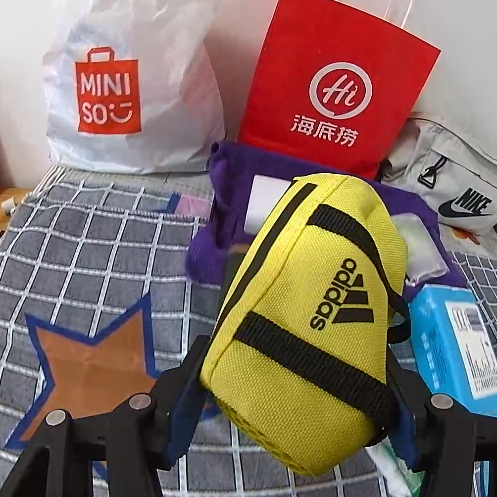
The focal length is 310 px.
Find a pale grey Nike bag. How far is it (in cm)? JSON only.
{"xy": [442, 165], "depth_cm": 45.4}
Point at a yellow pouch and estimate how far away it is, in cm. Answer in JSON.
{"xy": [296, 357], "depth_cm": 8.2}
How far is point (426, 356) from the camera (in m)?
0.297
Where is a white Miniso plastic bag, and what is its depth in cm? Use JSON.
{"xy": [131, 88], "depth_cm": 23.8}
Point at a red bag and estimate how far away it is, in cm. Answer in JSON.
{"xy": [340, 77], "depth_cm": 33.6}
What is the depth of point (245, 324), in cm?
8.6
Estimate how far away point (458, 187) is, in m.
0.466
